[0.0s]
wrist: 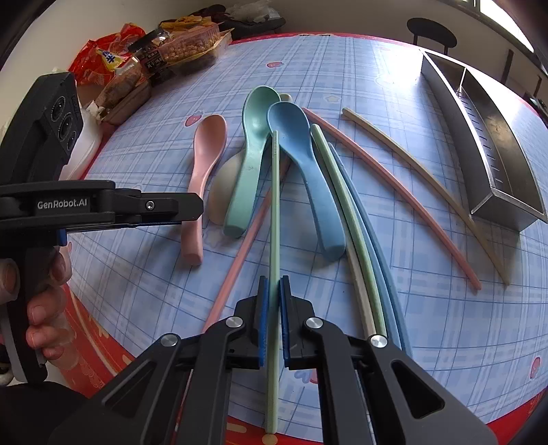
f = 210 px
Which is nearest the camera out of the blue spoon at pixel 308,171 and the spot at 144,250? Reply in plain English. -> Measured from the camera, the closer of the blue spoon at pixel 308,171 and the spot at 144,250 is the blue spoon at pixel 308,171.
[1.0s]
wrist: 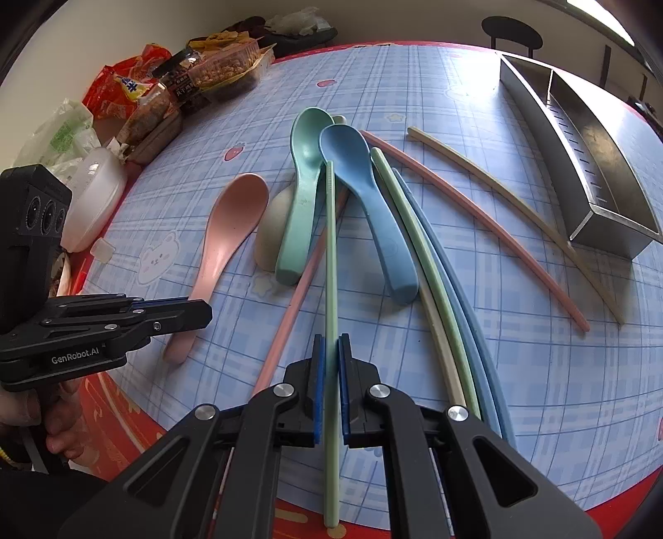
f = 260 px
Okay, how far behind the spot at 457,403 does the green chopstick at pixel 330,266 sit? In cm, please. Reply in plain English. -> The distance from the camera to the green chopstick at pixel 330,266 exceeds that to the spot at 457,403 by 3.7 cm.
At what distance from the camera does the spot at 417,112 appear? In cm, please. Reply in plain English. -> The camera sees the spot at 417,112 at a depth of 20.0 cm.
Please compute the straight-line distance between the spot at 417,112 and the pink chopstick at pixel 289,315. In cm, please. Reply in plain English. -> A straight line from the spot at 417,112 to the pink chopstick at pixel 289,315 would be 21.9 cm long.
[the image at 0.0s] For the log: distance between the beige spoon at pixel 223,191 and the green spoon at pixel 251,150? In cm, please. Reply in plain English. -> The segment joining the beige spoon at pixel 223,191 and the green spoon at pixel 251,150 has a length of 3.9 cm.
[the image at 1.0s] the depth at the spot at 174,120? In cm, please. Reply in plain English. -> The spot at 174,120 appears at a camera distance of 31.7 cm.
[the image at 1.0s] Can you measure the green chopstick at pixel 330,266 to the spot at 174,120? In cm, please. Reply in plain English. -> The vector from the green chopstick at pixel 330,266 to the spot at 174,120 has a length of 41.6 cm.
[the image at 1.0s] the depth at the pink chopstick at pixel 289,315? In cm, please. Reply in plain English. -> Seen from the camera, the pink chopstick at pixel 289,315 lies at a depth of 14.3 cm.
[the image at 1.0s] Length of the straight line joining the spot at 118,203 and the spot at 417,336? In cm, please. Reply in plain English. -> From the spot at 118,203 to the spot at 417,336 it is 48.2 cm.
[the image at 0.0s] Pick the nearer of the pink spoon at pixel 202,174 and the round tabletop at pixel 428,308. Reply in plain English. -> Of the pink spoon at pixel 202,174 and the round tabletop at pixel 428,308, the lower depth value goes to the round tabletop.
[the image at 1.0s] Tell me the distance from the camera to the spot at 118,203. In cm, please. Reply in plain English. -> The spot at 118,203 is at a depth of 31.7 cm.
